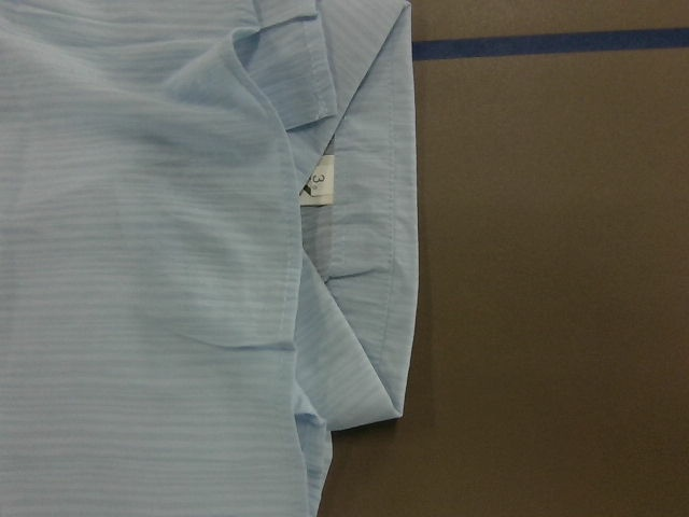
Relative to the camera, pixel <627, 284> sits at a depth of 23cm.
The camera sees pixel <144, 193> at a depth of 25cm.
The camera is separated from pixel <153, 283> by 25cm.
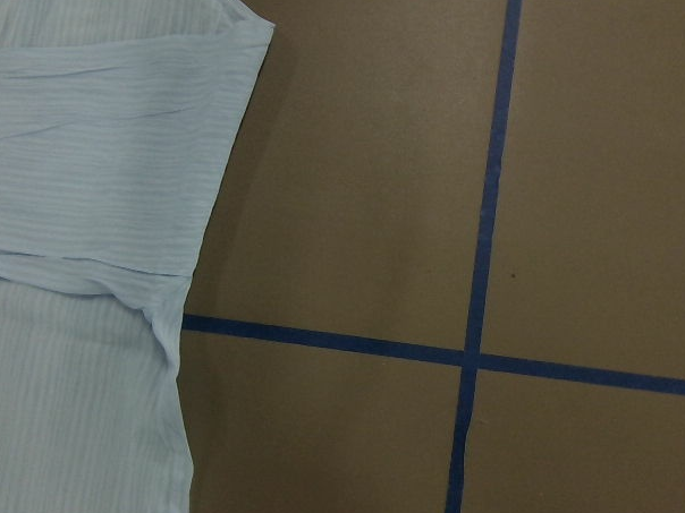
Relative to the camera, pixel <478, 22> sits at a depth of 35cm.
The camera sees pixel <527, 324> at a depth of 34cm.
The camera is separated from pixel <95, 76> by 34cm.
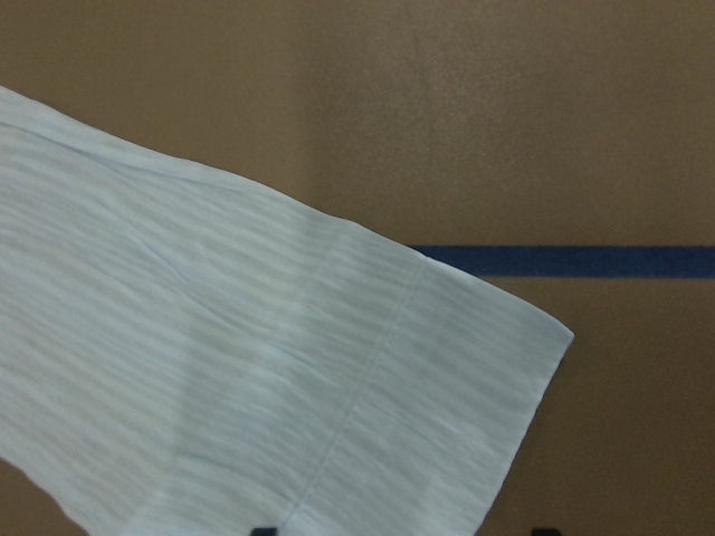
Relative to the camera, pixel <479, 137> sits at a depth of 17cm.
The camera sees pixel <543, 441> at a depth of 16cm.
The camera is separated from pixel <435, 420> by 16cm.
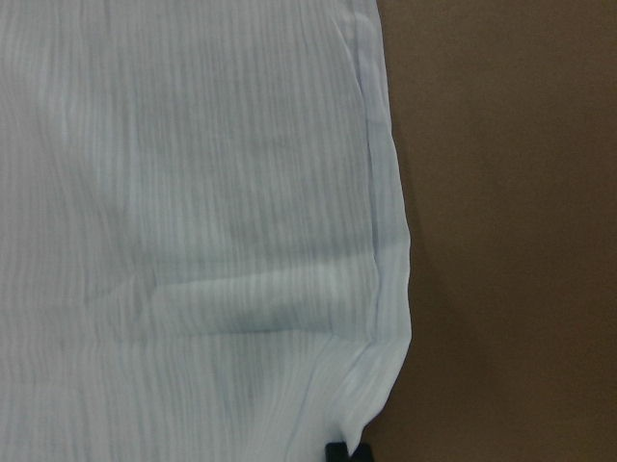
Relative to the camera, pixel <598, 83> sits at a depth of 22cm.
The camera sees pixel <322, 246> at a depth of 22cm.
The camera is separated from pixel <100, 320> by 22cm.
